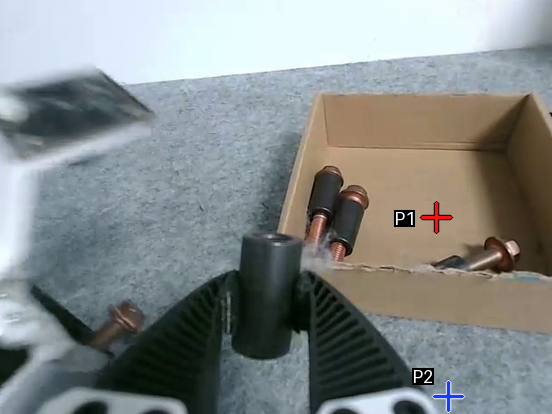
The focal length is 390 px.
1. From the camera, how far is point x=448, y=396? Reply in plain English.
Point x=448, y=396 is at a depth of 178 mm.
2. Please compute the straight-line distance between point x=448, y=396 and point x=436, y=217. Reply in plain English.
The straight-line distance between point x=448, y=396 and point x=436, y=217 is 114 mm.
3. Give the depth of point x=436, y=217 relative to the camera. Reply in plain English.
The estimated depth of point x=436, y=217 from the camera is 255 mm.
